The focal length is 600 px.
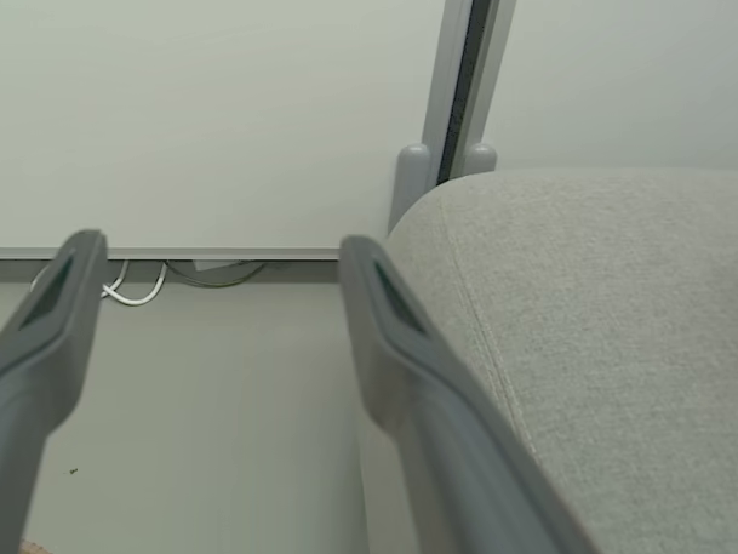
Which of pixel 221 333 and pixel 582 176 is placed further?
pixel 221 333

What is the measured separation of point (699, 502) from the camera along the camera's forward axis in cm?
26.4

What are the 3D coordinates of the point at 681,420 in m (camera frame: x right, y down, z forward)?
(0.131, 0.060, 0.293)

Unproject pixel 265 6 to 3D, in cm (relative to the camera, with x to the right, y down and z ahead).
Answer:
(-10.7, -29.1, 61.0)

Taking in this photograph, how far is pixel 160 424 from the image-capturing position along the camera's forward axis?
0.66 meters

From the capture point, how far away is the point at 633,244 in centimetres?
39.8

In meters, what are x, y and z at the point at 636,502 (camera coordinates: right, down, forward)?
(0.102, 0.087, 0.266)

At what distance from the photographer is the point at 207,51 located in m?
0.63

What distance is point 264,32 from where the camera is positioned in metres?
0.63

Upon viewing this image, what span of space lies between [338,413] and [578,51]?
0.49m

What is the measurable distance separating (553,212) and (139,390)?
50.9 centimetres

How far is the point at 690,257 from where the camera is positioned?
38.6 centimetres

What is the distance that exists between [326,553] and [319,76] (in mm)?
497

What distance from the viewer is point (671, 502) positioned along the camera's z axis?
26.4 centimetres

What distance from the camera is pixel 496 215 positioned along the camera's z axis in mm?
436

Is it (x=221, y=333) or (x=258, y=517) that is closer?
(x=258, y=517)

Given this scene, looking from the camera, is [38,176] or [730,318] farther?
[38,176]

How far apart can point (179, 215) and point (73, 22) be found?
0.909 ft

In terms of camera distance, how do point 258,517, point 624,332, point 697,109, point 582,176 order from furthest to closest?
point 697,109 → point 258,517 → point 582,176 → point 624,332

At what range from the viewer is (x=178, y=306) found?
814mm

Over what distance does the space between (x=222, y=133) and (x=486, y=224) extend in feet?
1.29

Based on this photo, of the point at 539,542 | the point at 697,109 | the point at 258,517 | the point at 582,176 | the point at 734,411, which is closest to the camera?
the point at 539,542

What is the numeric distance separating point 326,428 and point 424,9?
0.48 meters
